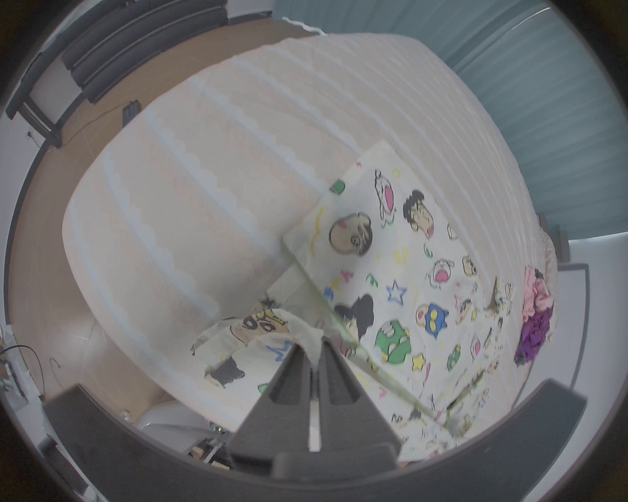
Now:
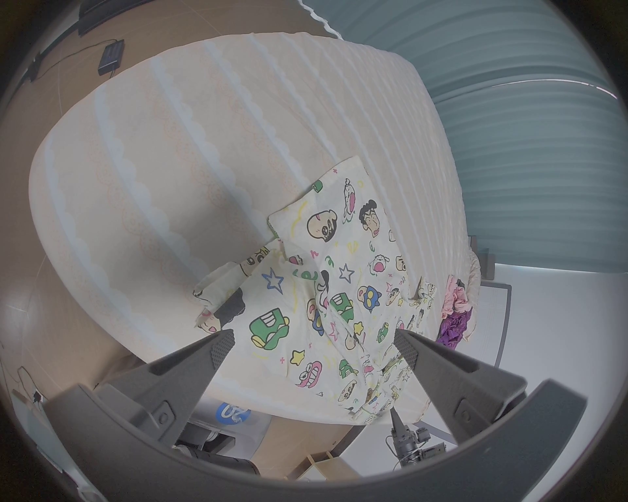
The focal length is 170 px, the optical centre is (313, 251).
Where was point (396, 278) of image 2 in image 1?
[466, 287]
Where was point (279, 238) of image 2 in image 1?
[298, 261]
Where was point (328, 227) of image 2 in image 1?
[360, 236]
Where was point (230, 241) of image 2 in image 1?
[237, 271]
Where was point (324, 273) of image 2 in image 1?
[366, 298]
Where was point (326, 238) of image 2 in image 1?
[360, 251]
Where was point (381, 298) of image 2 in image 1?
[449, 316]
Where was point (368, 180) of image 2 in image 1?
[405, 167]
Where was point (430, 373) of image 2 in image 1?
on the gripper
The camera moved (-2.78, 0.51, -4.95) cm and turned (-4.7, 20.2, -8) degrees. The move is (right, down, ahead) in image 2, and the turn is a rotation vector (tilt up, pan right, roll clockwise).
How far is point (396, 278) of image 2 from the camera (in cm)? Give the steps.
Same point in image 1: (466, 287)
Lens distortion: too large to triangulate
Depth by eye ~ 32.4 cm
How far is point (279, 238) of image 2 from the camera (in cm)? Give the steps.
Same point in image 1: (298, 261)
Lens distortion: small
Corrected for the turn = (298, 261) rotated by (4.7, -20.2, 8) degrees = (233, 240)
Disparity in x = 233 - 279 = -46 px
Pixels from centre = 233 - 313 = -80 px
Depth = (focal length * move right - pixels from centre * move ahead) / disparity = (170 * (-2.78) - (-80) * (-4.95)) / (-46) = (-472.6 - 396) / (-46) = -868.6 / (-46) = 18.9 cm
